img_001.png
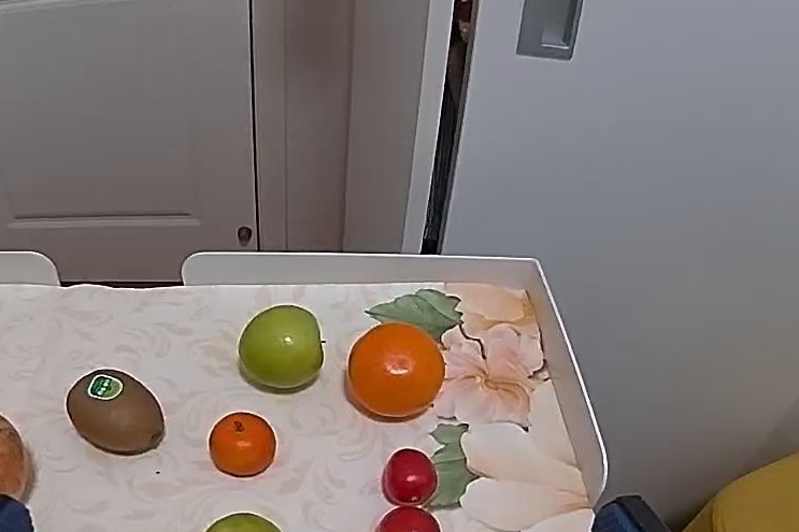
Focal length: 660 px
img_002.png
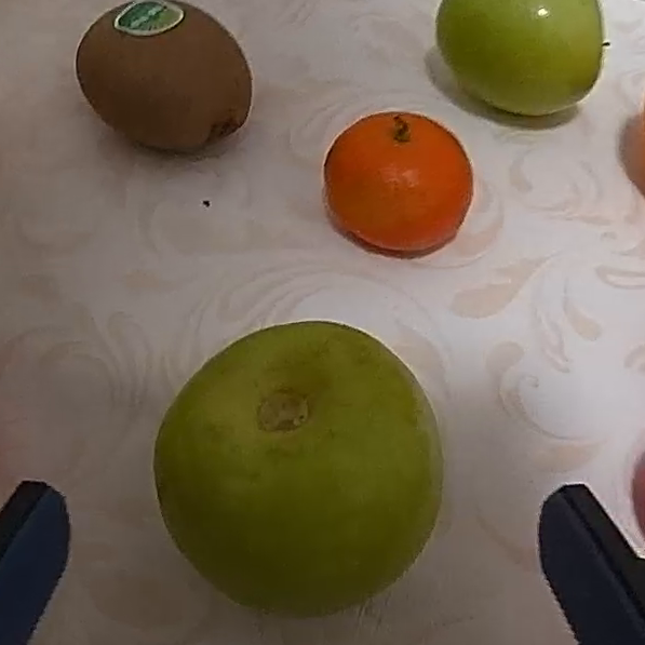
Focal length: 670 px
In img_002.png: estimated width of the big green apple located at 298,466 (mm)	49
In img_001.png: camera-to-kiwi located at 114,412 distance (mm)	378
